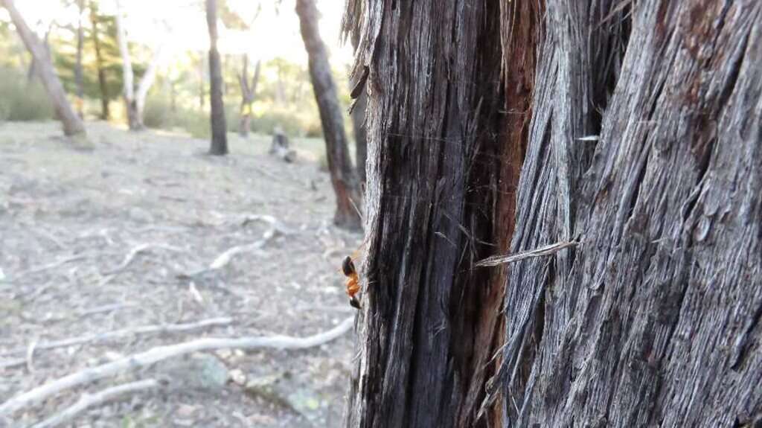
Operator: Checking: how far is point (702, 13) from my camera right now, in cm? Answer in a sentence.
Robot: In this image, the depth of point (702, 13) is roughly 110.5 cm.
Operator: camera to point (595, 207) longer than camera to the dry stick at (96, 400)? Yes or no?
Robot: no
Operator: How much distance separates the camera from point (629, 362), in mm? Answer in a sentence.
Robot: The range from the camera to point (629, 362) is 1176 mm.
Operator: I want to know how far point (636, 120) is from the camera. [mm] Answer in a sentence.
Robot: From the viewpoint of this photo, point (636, 120) is 1142 mm away.
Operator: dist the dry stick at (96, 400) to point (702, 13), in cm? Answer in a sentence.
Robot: The estimated distance from point (702, 13) to the dry stick at (96, 400) is 178.5 cm.
